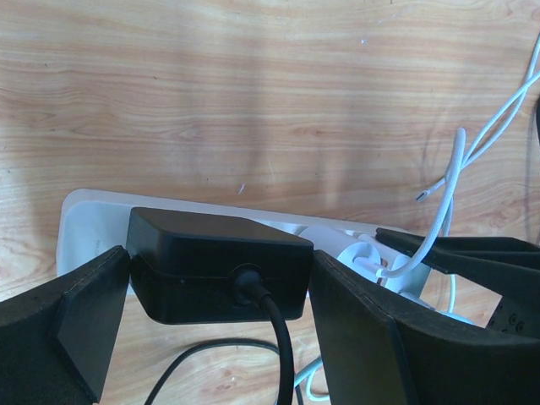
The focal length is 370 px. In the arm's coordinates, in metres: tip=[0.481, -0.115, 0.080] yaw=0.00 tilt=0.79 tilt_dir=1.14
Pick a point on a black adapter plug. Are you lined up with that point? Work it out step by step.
Black adapter plug: pixel (214, 253)
Where the gripper would land, going straight down: (218, 251)
Offset right in the image: about -0.011 m
Offset up in the image: about 0.008 m
Image right, in the arm's axes = (cos(yaw), sin(yaw)) = (cos(0.00), sin(0.00)) = (1.000, 0.000)
Image up, in the arm's axes = (-sin(yaw), cos(yaw)) = (0.000, 1.000)
Move = offset right * image right + offset up * image up = -0.011 * (1.000, 0.000) + 0.008 * (0.000, 1.000) = (-0.011, 0.008) m
Goal = tip + move = (0.481, -0.115) + (-0.011, 0.008) = (0.470, -0.107) m
Length of the move = sqrt((-0.011)^2 + 0.008^2) = 0.014 m
Lined up (within 0.02 m)? 0.014 < 0.02, so yes
